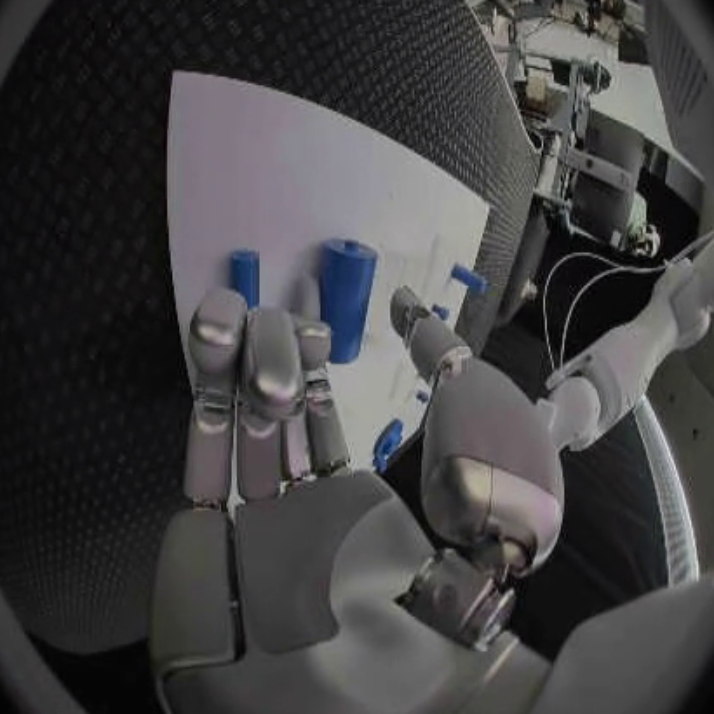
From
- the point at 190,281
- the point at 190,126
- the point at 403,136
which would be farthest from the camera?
the point at 403,136

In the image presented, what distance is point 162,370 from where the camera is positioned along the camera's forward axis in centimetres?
10.0

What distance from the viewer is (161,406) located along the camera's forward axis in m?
0.11

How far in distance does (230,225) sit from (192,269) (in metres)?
0.02

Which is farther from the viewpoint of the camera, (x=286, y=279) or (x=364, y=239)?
(x=364, y=239)

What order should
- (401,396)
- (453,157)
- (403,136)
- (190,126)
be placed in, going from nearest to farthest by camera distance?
1. (190,126)
2. (403,136)
3. (453,157)
4. (401,396)

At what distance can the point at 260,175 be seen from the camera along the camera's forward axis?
9.1 centimetres

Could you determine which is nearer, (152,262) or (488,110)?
(152,262)

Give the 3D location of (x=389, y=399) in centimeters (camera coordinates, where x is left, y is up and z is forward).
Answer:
(-4.2, -4.5, 30.5)

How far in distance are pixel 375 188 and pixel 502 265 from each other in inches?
19.68

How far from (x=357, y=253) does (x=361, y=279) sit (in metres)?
0.01

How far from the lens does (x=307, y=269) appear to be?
0.13m

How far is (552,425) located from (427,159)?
0.30m

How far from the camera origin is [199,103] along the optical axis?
0.06m

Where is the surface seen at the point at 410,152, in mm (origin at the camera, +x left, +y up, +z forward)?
(-41, 122, 145)

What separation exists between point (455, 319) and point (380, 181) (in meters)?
0.27

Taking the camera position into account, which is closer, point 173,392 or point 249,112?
point 249,112

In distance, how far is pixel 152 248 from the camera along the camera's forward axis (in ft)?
0.25

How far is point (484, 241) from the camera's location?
0.34m

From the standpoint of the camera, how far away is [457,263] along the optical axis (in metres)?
0.26

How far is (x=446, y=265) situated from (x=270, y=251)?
0.21m

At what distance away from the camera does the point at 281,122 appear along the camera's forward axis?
8.4 cm

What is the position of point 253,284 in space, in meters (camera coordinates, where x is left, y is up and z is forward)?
(0.048, 0.026, 0.099)
